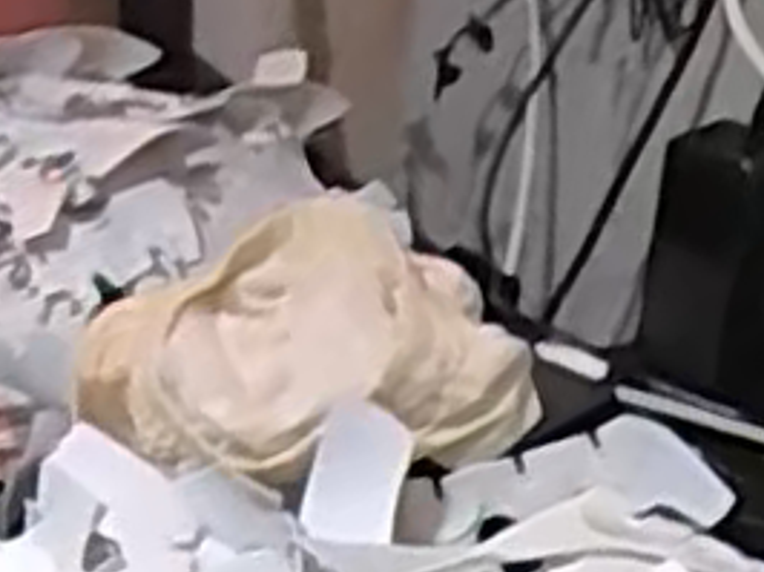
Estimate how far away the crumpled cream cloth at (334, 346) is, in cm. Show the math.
Endpoints: (76, 409), (529, 348)
Actual span ≈ 20.6 cm
Apparent span = √((529 - 76)² + (409 - 348)²) = 457 px
Focal length ≈ 1780 px
Depth = focal length × actual span / apparent span = 1780 × 20.6 / 457 = 80.2 cm
